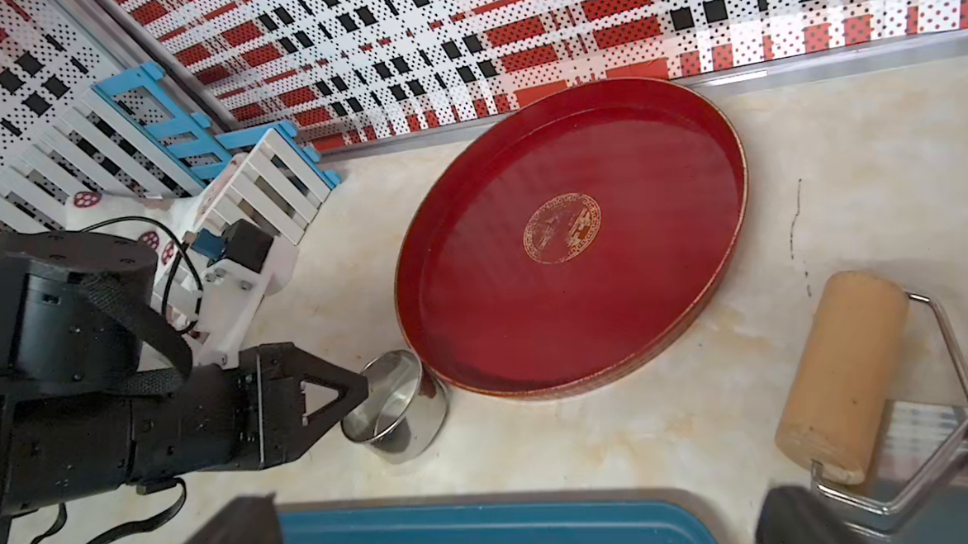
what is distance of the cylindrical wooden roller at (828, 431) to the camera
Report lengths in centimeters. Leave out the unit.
26.0
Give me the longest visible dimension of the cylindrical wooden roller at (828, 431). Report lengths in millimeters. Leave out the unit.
96
